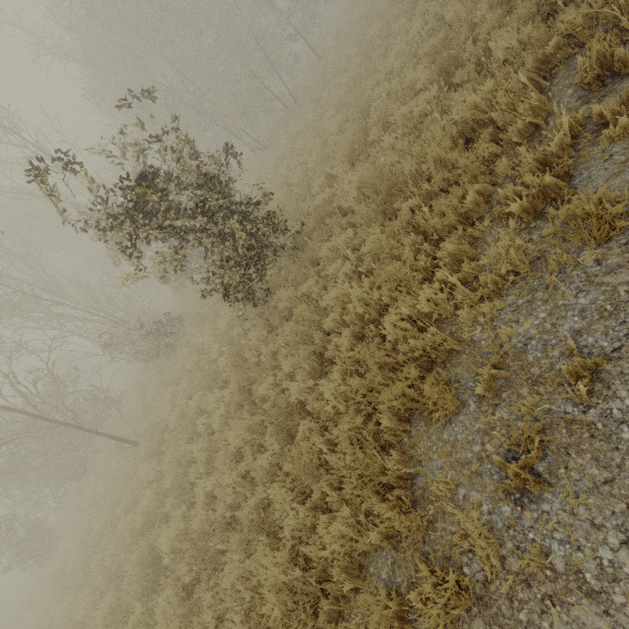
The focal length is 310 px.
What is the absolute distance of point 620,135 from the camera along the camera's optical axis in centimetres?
320

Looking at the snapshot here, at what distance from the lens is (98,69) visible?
58.3ft

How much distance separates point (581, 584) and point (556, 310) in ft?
6.87

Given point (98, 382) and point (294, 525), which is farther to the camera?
point (98, 382)

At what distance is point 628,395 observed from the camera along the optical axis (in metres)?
2.32

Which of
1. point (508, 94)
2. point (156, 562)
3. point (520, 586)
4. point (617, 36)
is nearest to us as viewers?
point (520, 586)

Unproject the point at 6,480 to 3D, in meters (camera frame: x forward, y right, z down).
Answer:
(14.91, -14.61, 7.85)

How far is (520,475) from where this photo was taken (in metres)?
2.50

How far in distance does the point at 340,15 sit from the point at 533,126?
87.8ft

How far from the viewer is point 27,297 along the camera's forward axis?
11719 millimetres

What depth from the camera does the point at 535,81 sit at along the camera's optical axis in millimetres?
4500

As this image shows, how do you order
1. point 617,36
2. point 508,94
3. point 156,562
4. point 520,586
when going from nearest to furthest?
point 520,586 → point 617,36 → point 508,94 → point 156,562

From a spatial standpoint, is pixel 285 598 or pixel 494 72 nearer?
pixel 285 598

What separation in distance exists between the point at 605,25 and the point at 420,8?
7.00 m

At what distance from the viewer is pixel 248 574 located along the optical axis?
14.0 ft

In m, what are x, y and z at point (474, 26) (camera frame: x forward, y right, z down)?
(6.62, 3.36, -6.08)

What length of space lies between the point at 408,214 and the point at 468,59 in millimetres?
3714

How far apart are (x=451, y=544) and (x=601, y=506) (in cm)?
120

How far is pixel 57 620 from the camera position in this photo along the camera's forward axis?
9.91 meters

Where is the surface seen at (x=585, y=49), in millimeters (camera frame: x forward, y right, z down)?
(4164, 3585, -3507)

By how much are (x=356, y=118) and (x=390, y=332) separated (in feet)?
27.7

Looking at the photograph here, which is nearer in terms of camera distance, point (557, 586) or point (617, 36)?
point (557, 586)

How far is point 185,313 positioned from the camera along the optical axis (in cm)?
1584
